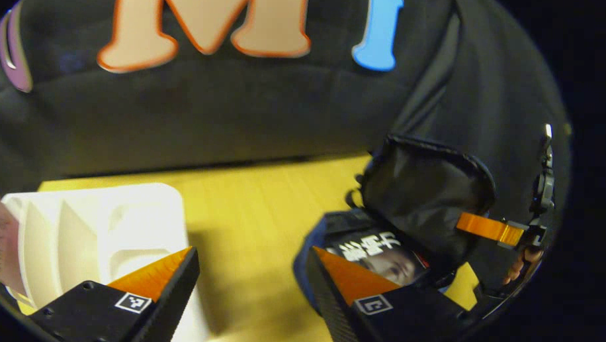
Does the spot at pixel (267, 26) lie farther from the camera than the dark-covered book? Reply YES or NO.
NO.
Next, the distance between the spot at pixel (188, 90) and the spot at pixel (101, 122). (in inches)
Straight line: 7.8 in.
